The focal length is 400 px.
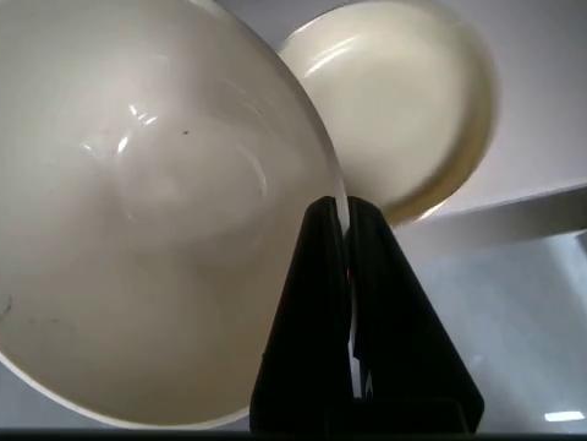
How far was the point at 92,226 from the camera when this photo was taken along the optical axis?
0.198 metres

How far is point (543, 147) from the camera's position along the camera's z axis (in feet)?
0.712

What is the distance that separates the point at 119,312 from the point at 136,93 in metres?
0.100

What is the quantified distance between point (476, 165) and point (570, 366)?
49.9 cm

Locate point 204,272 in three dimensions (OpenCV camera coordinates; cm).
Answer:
(-4.3, 2.5, 19.8)

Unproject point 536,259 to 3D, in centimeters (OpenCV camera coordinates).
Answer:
(36.8, 5.8, 58.8)

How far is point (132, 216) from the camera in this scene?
0.203 metres

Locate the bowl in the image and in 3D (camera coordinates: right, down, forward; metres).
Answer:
(131,208), at (-0.081, -0.006, 0.203)

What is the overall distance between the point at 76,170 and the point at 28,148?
0.021 m

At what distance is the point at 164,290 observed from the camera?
19.8 centimetres

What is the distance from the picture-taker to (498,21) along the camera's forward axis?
228mm

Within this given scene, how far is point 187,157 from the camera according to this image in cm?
19.1

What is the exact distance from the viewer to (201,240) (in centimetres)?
19.8

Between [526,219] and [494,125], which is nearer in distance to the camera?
[494,125]

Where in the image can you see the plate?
(400, 110)

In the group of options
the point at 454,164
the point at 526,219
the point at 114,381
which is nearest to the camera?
the point at 114,381

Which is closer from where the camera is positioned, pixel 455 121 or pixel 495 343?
pixel 455 121

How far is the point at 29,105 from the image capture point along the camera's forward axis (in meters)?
0.172

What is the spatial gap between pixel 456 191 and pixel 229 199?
12.9 cm
